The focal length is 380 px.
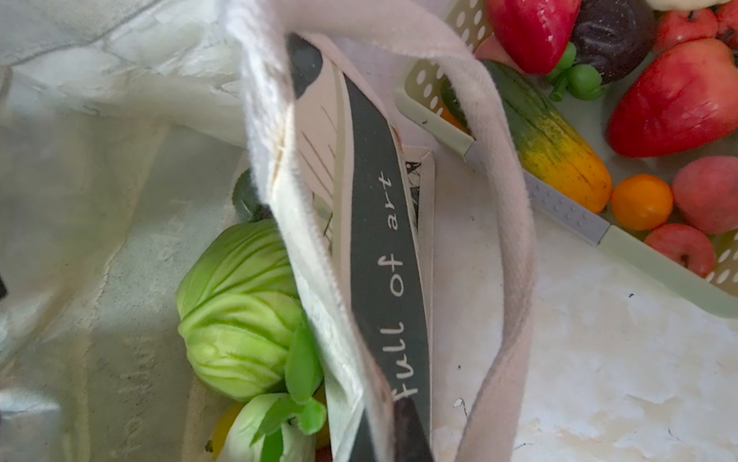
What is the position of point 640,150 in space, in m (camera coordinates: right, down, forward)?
(0.171, -0.048, 0.229)

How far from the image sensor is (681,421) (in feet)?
0.722

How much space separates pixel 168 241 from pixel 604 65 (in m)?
0.292

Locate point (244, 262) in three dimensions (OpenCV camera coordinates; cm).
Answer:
(-6.8, 1.5, 21.9)

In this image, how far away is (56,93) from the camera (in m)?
0.163

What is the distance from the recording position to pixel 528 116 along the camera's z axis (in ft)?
0.756

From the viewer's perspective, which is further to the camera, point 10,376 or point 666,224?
point 666,224

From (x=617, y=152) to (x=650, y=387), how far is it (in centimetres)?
13.8

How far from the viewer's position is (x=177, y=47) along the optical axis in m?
0.136

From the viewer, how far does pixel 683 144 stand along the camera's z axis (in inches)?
8.38

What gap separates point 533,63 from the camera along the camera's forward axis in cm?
22.8

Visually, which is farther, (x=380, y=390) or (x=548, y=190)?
(x=548, y=190)

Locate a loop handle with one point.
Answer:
(505, 207)

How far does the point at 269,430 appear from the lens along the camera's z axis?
0.191 m

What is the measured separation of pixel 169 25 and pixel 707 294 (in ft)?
0.754

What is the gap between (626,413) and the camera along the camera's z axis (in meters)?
0.231

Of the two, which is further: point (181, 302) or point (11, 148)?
point (181, 302)

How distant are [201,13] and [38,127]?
100mm
